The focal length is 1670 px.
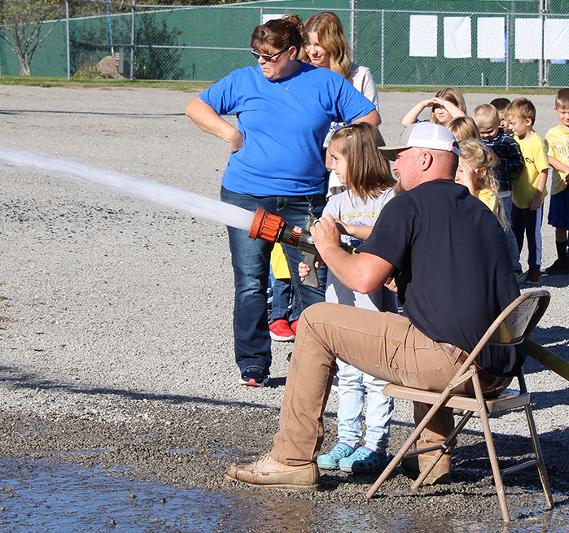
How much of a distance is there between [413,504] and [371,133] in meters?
2.26

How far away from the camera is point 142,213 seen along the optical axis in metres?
20.9

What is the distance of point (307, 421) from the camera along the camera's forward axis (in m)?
7.55

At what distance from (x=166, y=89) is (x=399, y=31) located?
10299mm

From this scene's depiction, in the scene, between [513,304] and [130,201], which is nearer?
[513,304]

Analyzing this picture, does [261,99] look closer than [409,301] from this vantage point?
No

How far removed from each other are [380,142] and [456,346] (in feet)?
7.15

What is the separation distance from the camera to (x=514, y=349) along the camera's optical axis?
7.26 metres

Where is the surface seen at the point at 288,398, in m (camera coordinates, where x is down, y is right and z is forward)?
(0.60, 0.02, 7.58)

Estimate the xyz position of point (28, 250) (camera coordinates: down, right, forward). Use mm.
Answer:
(-167, -2628, 17145)

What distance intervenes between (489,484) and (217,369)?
3722mm

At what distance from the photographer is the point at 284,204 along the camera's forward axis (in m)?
10.3

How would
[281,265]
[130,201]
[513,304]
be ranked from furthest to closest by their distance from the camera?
1. [130,201]
2. [281,265]
3. [513,304]

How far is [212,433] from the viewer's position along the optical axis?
29.6ft

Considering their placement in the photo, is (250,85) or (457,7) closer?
(250,85)

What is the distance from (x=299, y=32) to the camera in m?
10.4

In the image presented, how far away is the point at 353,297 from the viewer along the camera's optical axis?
8890mm

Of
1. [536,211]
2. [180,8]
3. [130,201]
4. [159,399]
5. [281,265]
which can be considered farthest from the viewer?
[180,8]

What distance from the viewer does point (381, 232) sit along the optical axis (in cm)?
708

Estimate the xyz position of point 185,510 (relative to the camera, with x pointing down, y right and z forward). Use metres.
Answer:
(1.04, -0.42, 7.11)

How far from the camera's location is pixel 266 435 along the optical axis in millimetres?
9037

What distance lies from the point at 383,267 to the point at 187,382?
3.99 meters

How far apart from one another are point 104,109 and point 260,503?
29.6m
